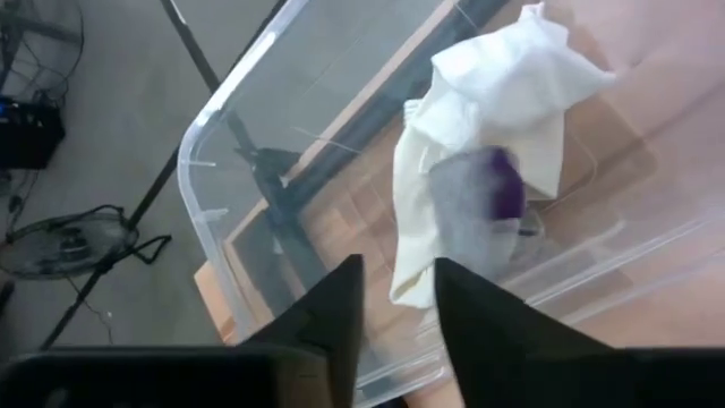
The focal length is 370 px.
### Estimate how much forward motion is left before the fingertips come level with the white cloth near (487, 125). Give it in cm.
12.7 centimetres.

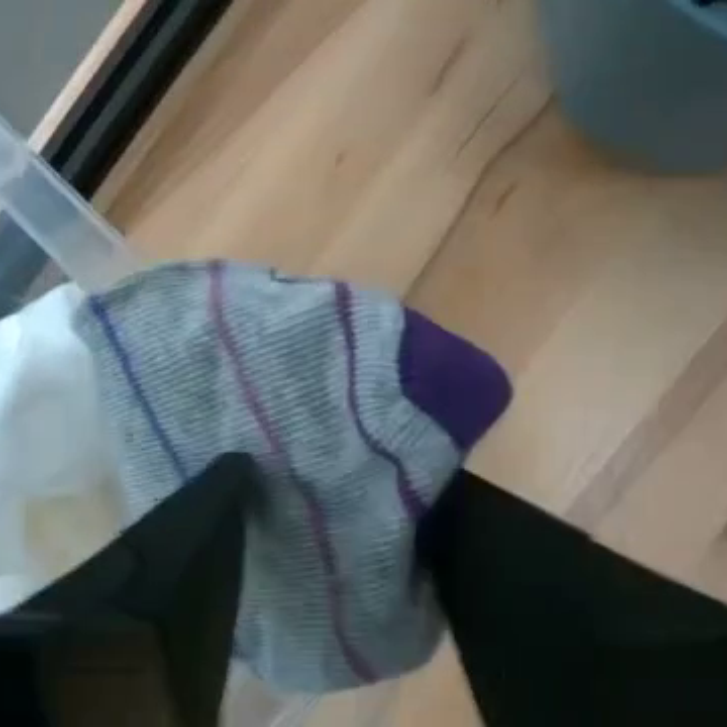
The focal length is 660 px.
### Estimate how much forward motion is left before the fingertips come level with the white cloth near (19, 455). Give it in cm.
8.4 centimetres.

